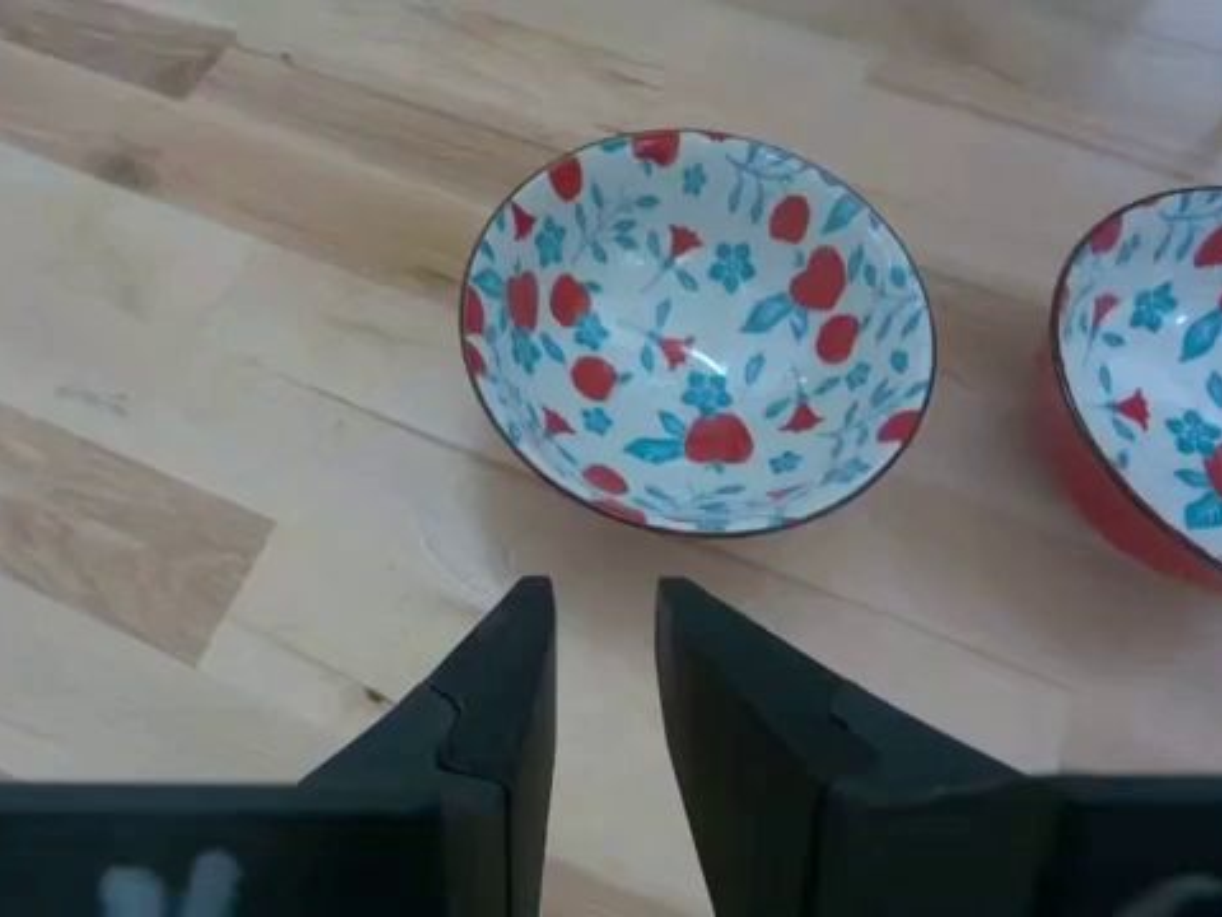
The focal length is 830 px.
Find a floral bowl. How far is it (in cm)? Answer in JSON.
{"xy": [701, 329], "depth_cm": 25.7}
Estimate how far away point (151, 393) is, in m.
0.261
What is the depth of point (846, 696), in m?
0.071
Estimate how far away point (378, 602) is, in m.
0.235
